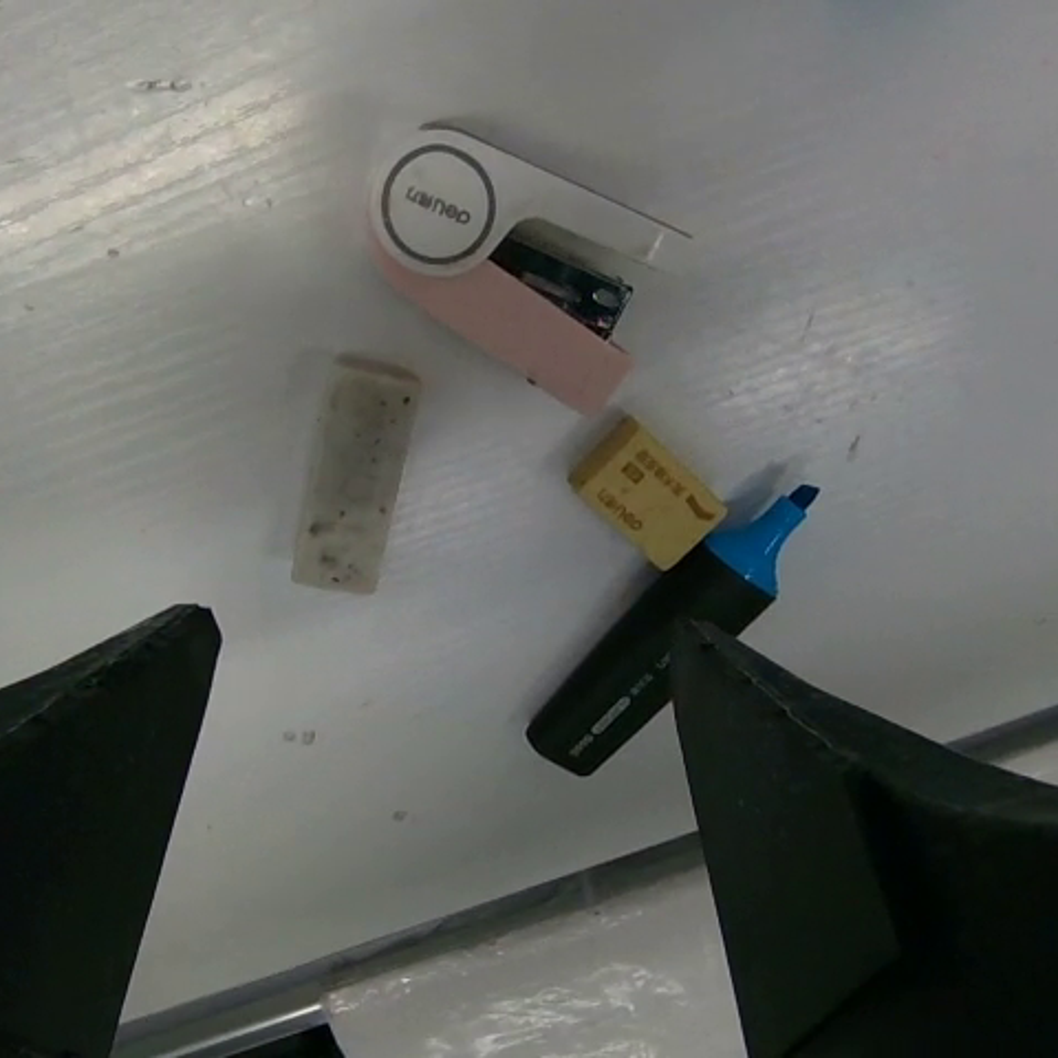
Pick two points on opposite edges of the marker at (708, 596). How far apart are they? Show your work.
Real size: about 9.9 cm
Edges: (543, 754), (819, 491)
Apparent size = sqrt((819 - 543)^2 + (754 - 491)^2) = 381 px
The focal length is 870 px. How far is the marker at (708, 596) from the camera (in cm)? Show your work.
Distance from the camera = focal length * real size / apparent size = 870 * 9.9 / 381 = 22.6 cm
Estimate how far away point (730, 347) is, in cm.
20.3
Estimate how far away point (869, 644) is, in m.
0.245
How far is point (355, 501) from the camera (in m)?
0.199
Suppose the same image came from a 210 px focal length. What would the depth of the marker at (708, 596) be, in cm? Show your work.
Distance from the camera = focal length * real size / apparent size = 210 * 9.9 / 381 = 5.5 cm
